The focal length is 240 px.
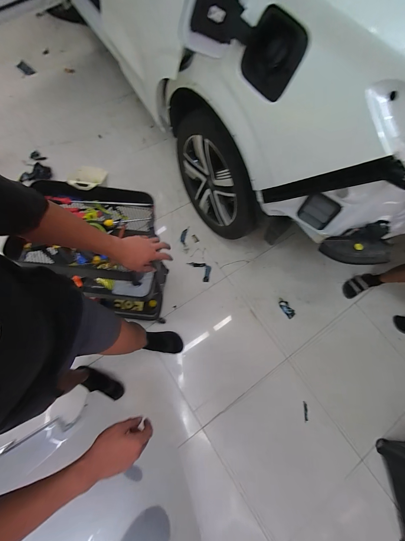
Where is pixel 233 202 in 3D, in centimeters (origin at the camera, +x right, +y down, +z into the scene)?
(16.9, -36.4, 130.8)

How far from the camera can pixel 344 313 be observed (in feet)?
5.207

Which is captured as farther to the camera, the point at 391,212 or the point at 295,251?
the point at 295,251

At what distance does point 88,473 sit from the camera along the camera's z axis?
41.2cm

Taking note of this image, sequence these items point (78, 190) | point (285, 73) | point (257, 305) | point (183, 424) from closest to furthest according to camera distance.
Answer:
1. point (285, 73)
2. point (78, 190)
3. point (183, 424)
4. point (257, 305)

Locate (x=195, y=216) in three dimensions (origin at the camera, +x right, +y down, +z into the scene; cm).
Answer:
(-4.7, -37.8, 170.4)

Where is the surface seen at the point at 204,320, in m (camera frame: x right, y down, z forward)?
(0.012, 0.303, 1.472)

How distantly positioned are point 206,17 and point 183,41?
3.04 inches

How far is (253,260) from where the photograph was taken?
5.302ft

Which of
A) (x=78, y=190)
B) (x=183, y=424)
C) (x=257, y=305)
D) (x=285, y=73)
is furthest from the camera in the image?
(x=257, y=305)

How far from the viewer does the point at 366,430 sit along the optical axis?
1.347m

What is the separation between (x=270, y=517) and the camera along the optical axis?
4.074ft

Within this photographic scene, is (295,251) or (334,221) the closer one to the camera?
(334,221)

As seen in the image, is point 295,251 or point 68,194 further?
point 295,251

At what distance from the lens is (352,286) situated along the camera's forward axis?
1596 mm

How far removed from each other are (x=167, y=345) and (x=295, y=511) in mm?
1068

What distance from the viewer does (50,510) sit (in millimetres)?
373

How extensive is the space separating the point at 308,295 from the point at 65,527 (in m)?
1.480

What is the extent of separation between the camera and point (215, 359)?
137.4 cm

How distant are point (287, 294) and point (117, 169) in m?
1.576

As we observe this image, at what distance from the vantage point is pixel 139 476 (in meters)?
0.613

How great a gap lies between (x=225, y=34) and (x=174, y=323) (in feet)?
4.127

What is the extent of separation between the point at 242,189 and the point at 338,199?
0.489 meters
